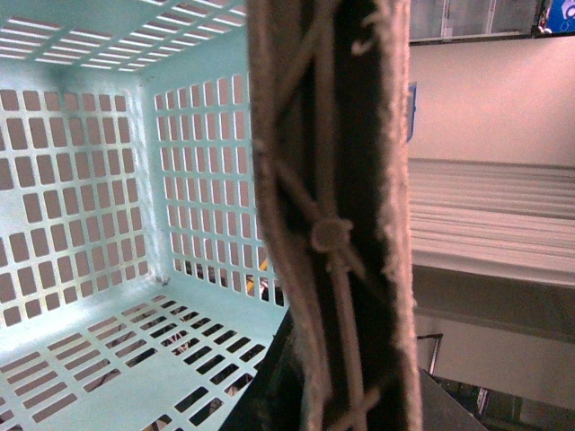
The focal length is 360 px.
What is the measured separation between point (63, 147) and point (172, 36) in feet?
0.408

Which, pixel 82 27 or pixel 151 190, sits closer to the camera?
pixel 82 27

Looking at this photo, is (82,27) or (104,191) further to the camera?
(104,191)

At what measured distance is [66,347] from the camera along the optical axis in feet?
0.915

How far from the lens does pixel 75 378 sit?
0.837 ft

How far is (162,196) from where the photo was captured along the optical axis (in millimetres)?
338

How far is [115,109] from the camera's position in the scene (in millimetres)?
297

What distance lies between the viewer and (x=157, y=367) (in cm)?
26.6

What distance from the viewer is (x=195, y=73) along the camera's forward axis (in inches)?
10.68

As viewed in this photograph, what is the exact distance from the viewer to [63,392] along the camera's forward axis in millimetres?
244

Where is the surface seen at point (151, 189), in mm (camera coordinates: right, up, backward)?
(-129, 29, -340)

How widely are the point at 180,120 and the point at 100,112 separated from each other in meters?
0.064

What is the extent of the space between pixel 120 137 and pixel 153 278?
0.139 metres

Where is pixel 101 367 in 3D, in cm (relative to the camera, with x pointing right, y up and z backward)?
(-13.8, -11.0, -26.4)

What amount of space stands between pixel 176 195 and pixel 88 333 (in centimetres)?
13.5

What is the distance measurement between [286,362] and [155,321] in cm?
28.4

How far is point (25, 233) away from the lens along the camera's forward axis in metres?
0.265

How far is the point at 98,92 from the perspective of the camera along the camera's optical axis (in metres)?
0.284

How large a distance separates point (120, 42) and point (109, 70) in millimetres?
67

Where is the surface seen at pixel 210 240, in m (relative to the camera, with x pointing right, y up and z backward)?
(-0.068, -0.018, -0.320)
